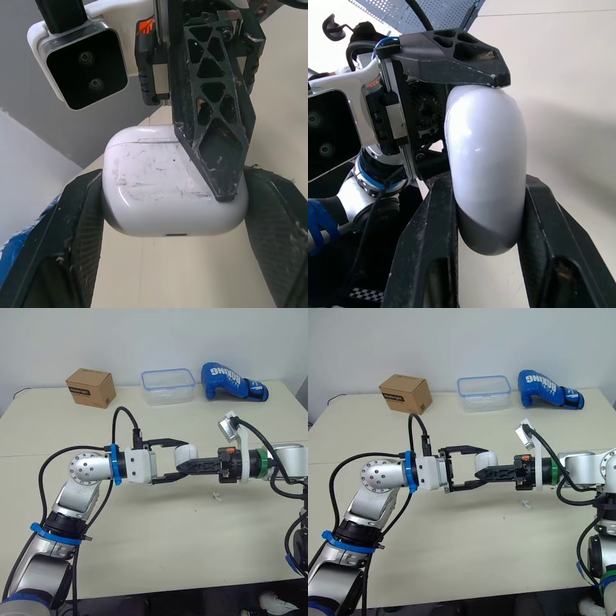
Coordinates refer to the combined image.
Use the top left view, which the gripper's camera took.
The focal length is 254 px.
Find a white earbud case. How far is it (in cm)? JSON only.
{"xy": [165, 187], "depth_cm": 8.3}
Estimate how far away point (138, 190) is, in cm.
8.3
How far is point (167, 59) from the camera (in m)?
0.11
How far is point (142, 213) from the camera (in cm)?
8.1
